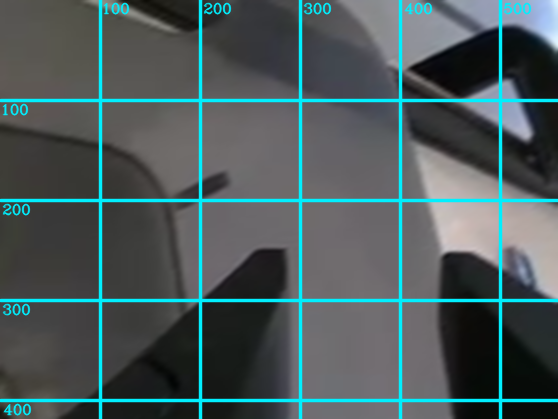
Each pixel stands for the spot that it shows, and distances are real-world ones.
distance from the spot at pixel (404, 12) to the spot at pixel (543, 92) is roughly 1866 mm
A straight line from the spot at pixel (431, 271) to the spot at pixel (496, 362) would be 123 mm long.
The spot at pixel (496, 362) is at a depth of 85 mm.
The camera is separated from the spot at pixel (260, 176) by 239 mm.
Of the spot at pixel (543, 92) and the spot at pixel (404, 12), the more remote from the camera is the spot at pixel (404, 12).
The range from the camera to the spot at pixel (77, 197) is 229 mm.
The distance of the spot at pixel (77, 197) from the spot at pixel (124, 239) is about 18 mm.
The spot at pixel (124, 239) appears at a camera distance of 237 mm.
